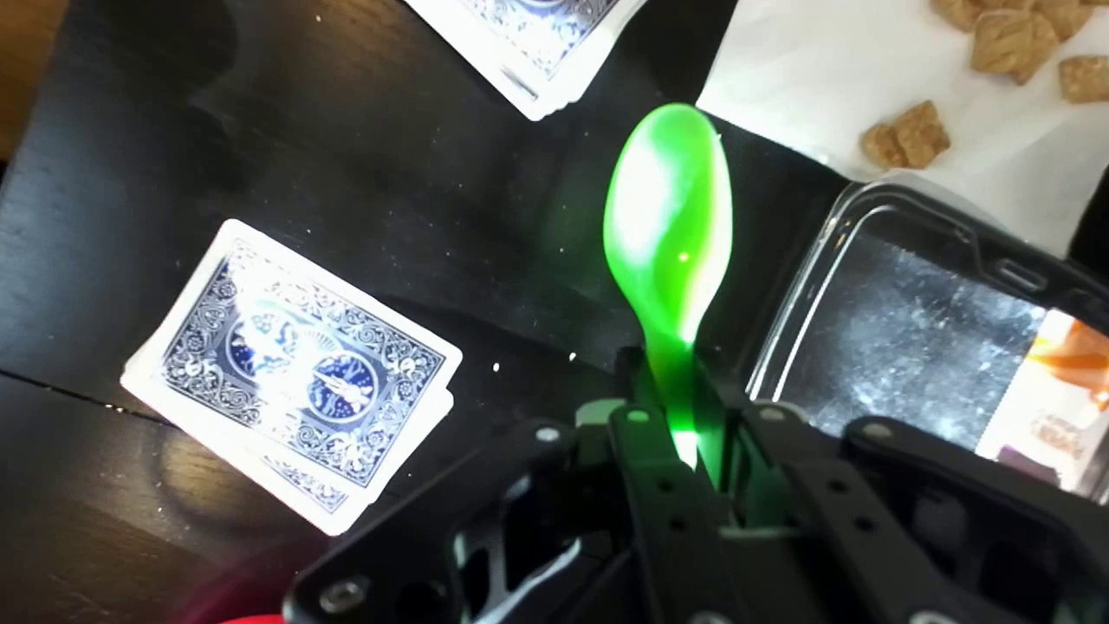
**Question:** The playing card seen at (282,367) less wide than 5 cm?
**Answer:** No.

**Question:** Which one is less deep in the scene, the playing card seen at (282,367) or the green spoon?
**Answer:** The green spoon.

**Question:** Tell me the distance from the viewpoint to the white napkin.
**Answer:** 23.2 cm.

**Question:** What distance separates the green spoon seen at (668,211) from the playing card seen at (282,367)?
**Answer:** 14.4 cm.

